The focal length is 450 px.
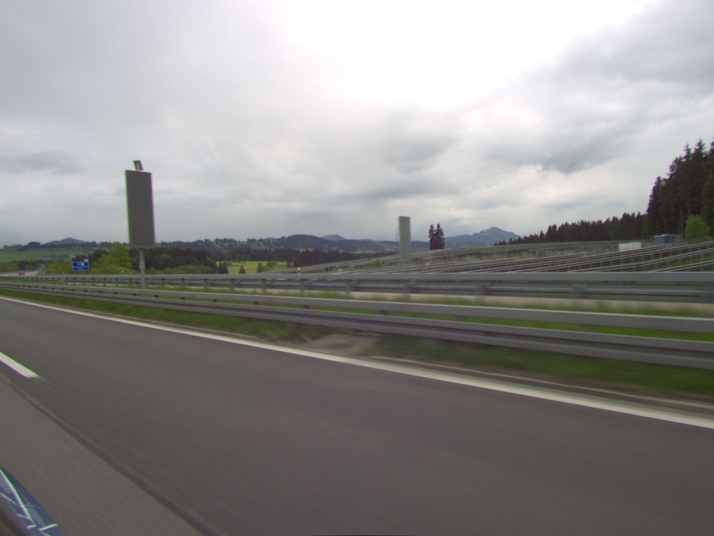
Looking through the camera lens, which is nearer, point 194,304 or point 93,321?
point 194,304

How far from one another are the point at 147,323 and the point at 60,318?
5080mm

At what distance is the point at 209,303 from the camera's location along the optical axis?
40.6ft

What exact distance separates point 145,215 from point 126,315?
5.42 m

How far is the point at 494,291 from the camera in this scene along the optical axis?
32.0 feet

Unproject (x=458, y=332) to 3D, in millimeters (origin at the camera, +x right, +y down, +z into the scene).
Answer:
(1620, 992, 7066)

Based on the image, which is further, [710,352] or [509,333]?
[509,333]

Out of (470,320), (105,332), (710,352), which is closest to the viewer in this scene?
(710,352)

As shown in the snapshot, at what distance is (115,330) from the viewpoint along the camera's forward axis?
40.9ft

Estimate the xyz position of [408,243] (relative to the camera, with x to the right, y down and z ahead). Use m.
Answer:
(3.84, -1.76, 33.29)

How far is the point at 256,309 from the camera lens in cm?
1086

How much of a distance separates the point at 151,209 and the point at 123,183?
1488 millimetres

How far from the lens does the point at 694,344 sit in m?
4.96

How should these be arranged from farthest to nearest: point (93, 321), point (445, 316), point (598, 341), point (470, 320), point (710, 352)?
point (93, 321) → point (445, 316) → point (470, 320) → point (598, 341) → point (710, 352)

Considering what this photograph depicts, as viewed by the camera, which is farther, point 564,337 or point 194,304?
point 194,304

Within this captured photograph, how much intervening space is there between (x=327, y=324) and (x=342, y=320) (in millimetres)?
349

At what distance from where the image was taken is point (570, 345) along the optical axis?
19.1 feet

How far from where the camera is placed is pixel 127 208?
18.9 m

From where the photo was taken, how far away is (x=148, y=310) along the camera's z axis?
48.8 ft

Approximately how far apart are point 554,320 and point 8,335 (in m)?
13.0

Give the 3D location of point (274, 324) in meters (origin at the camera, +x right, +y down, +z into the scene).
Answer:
(-1.93, 1.28, 10.46)

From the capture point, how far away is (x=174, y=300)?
15.5 metres

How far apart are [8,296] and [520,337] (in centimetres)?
3599
